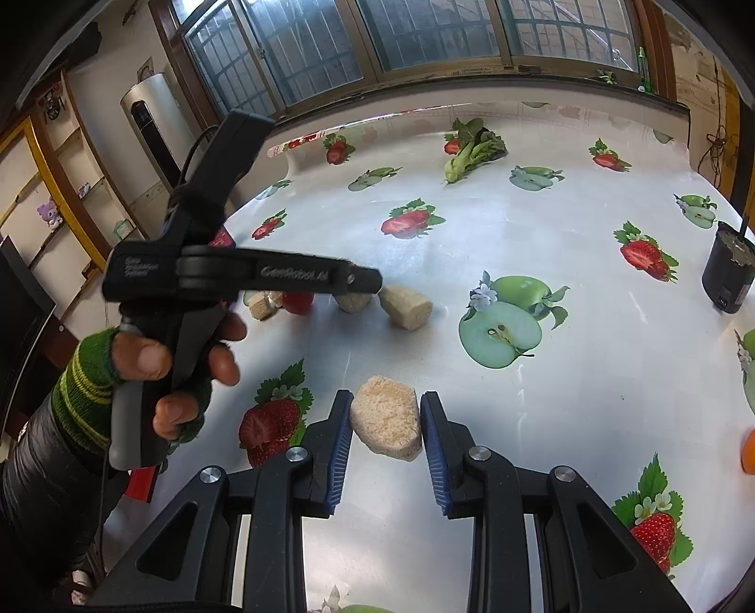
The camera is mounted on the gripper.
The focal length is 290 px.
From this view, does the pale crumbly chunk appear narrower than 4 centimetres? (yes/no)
Yes
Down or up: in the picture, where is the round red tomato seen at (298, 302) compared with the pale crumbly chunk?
Up
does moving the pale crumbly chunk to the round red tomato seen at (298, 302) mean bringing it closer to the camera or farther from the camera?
Farther
